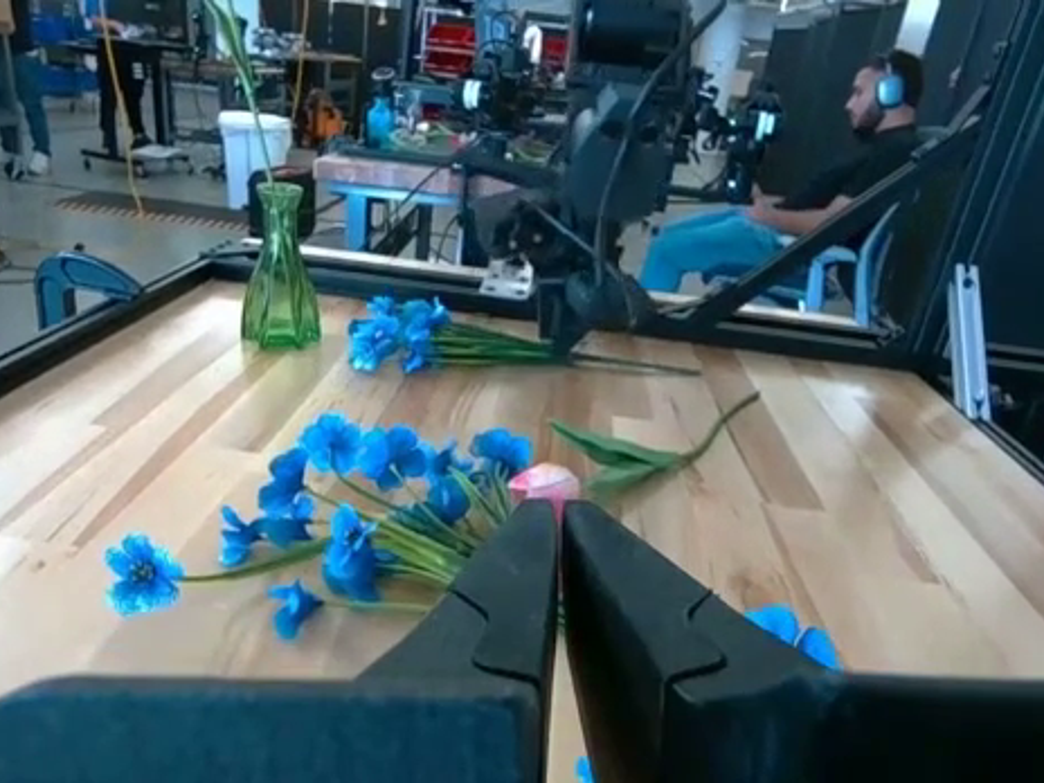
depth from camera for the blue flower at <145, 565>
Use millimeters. Approx. 293 mm
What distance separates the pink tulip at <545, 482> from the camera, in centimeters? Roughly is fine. Approx. 39 cm
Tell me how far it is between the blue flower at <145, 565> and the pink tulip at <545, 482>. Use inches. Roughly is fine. Approx. 8 in
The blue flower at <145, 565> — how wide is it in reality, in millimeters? Approx. 25 mm
